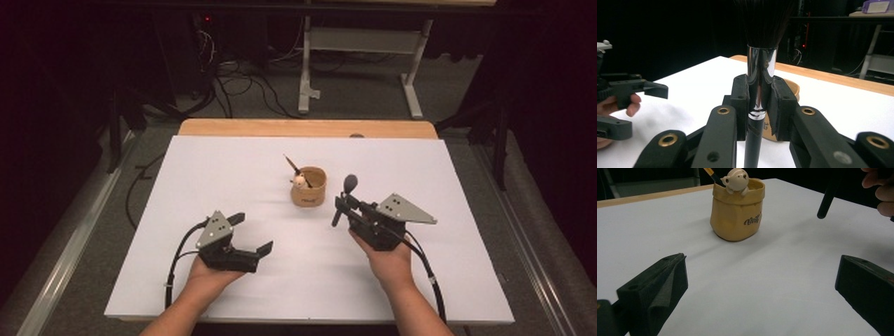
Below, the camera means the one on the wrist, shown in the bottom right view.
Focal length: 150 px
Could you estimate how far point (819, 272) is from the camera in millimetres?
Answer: 205 mm
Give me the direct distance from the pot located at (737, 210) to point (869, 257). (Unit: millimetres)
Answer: 225 mm
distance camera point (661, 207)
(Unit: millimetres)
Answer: 312 mm
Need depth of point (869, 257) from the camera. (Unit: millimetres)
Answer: 244 mm
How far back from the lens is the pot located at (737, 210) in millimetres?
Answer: 208 mm
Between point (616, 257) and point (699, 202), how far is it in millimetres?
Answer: 211 mm
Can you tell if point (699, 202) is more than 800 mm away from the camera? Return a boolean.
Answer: False
